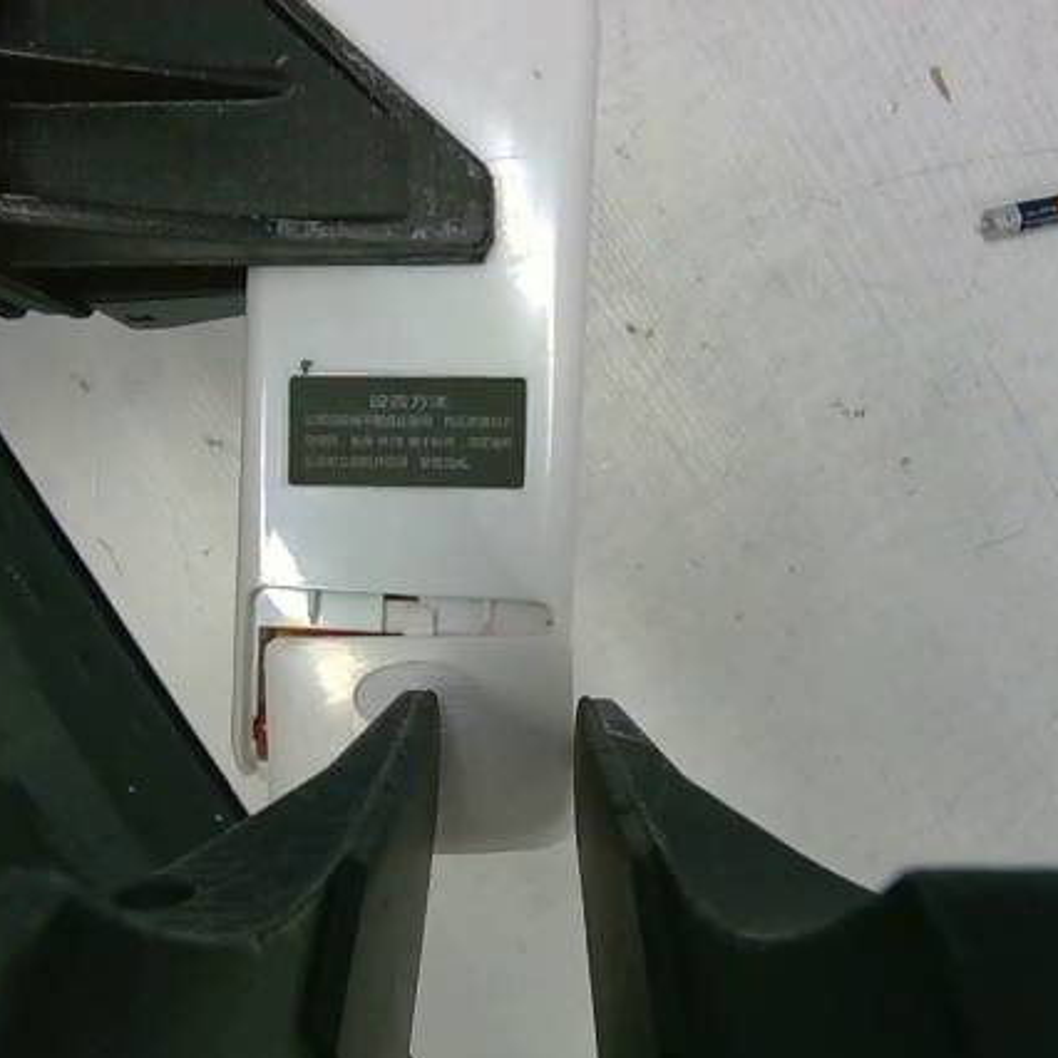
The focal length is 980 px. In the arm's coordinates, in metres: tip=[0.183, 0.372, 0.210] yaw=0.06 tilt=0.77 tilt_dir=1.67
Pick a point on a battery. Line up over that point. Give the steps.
Battery: pixel (1019, 217)
Spot straight below the gripper: (504, 706)
Offset right in the image ≈ 0.164 m
Offset up in the image ≈ 0.128 m
Image right, in the arm's axes = (cos(yaw), sin(yaw)) = (cos(0.06), sin(0.06)) = (0.998, 0.060)
Image up, in the arm's axes = (-sin(yaw), cos(yaw)) = (-0.060, 0.998)
Move = offset right × image right + offset up × image up = 0.164 × (0.998, 0.060) + 0.128 × (-0.060, 0.998) = (0.156, 0.138) m
Goal = tip + move = (0.183, 0.372) + (0.156, 0.138) = (0.339, 0.510) m
Length of the move = √(0.156² + 0.138²) = 0.208 m
Already lined up (within 0.02 m)? 0.208 ≥ 0.02, so no
